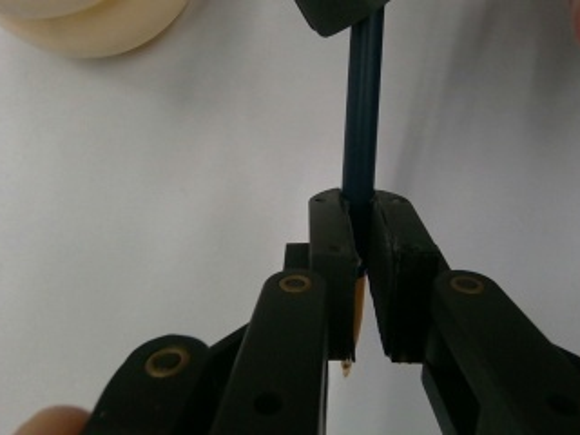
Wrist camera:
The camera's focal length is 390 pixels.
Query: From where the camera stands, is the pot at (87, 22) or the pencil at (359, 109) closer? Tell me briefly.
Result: Pretty sure it's the pencil.
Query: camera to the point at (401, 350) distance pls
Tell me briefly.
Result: It's roughly 82 millimeters from the lens.
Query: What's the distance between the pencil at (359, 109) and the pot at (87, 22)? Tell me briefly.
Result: ~120 millimeters
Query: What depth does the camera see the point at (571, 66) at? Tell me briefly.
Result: About 161 millimeters from the camera.
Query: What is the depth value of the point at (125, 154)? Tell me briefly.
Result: I'd say 186 millimeters.
